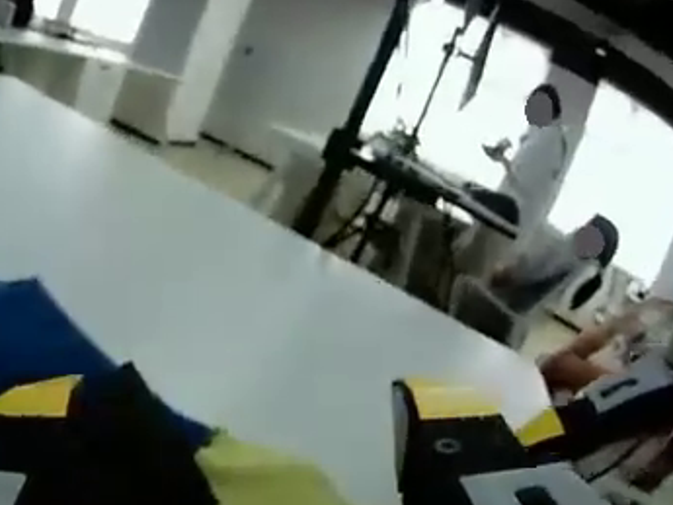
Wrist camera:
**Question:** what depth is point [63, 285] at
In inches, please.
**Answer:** 9.2 inches

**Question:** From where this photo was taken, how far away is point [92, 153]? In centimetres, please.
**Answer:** 48.7 centimetres

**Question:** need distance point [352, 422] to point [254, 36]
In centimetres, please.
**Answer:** 512.8 centimetres

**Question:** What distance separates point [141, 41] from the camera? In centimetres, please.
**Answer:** 363.6 centimetres

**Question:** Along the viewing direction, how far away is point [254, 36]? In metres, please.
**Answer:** 4.492 metres

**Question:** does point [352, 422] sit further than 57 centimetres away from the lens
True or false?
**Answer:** false

